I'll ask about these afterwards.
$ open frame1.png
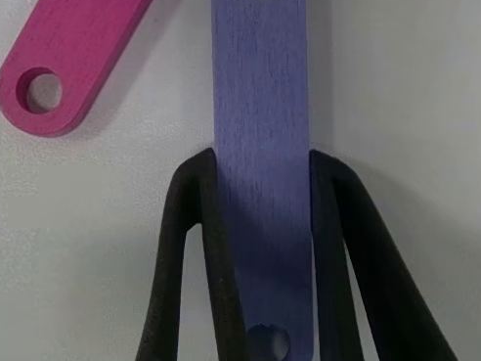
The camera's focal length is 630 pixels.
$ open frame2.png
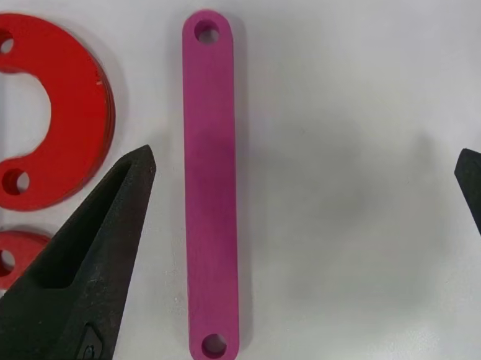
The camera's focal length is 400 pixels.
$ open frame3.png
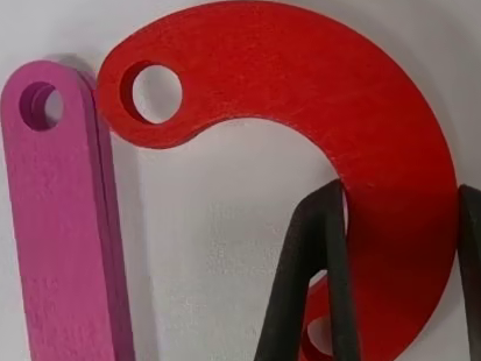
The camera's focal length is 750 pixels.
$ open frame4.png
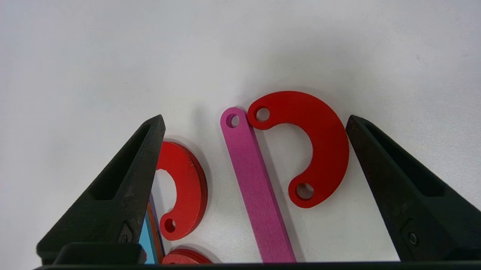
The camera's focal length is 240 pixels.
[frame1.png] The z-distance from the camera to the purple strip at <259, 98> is 11.9 cm.
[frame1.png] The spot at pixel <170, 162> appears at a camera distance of 12.2 cm.
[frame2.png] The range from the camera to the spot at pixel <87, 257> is 8.4 cm.
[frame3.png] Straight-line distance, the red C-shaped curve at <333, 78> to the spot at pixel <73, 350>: 7.2 cm.
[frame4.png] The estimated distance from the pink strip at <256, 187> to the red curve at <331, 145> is 4.9 cm.
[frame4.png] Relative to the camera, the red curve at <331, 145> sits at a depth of 13.0 cm.
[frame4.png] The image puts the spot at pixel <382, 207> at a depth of 9.2 cm.
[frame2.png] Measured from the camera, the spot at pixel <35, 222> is 15.5 cm away.
